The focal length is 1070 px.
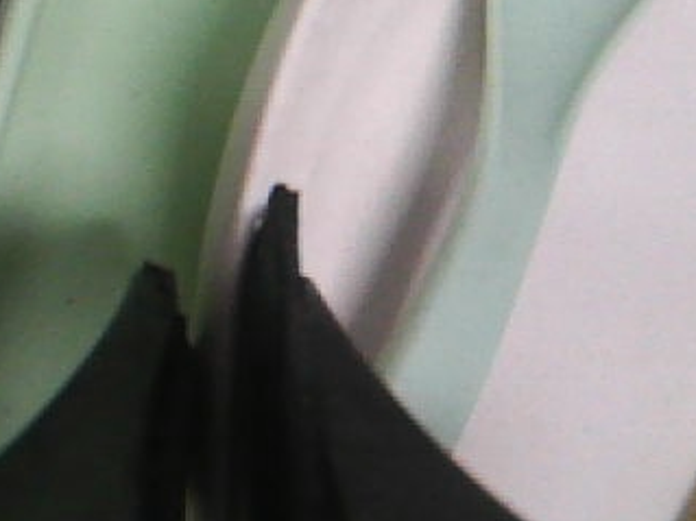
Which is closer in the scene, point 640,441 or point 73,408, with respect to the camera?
point 73,408

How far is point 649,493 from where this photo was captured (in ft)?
0.72

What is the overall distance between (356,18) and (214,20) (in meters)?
0.02

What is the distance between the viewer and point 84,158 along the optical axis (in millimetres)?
141

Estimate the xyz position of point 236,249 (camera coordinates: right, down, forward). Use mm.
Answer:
(-13, -1, 123)

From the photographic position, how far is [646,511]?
219 millimetres

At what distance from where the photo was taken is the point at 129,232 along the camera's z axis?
5.79 inches

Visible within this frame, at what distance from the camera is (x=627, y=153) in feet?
0.69

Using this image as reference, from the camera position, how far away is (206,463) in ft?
0.39

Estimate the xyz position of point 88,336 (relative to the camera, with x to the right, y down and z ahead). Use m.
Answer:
(-0.035, 0.010, 0.143)

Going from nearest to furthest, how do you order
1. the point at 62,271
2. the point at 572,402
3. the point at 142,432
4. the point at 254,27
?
1. the point at 142,432
2. the point at 62,271
3. the point at 254,27
4. the point at 572,402

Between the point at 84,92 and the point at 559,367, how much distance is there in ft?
0.34

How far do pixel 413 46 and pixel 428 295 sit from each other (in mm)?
39

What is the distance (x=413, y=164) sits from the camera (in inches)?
6.73

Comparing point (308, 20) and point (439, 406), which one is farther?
point (439, 406)

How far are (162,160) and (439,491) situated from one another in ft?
0.27

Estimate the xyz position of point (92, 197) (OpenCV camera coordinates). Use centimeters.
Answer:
(-3.4, -0.8, 14.3)

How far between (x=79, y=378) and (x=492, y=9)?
108mm

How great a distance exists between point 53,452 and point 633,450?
156 millimetres

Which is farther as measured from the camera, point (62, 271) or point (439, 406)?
point (439, 406)

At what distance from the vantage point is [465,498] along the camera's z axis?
0.08 metres

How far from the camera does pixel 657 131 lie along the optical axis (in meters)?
0.21

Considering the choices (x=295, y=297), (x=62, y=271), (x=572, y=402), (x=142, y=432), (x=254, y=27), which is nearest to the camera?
(x=142, y=432)
